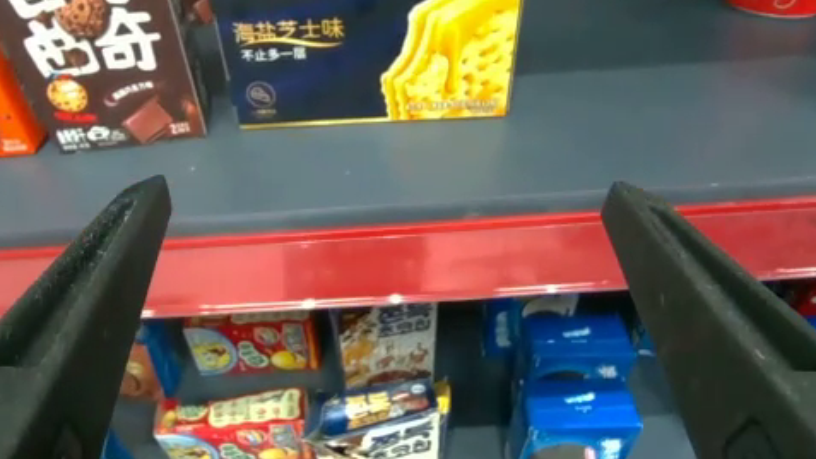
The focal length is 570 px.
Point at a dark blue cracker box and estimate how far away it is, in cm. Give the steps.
Position in the image: (368, 17)
Endpoints: (215, 26), (521, 13)
Size in pixels = sqrt((521 - 215)**2 + (26 - 13)**2) = 306 px
True size ~ 15.8 cm
Distance from the camera = focal length * true size / size in pixels = 570 * 15.8 / 306 = 29.4 cm
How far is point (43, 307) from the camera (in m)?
0.084
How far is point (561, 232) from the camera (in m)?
0.275
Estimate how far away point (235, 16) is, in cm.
28.8
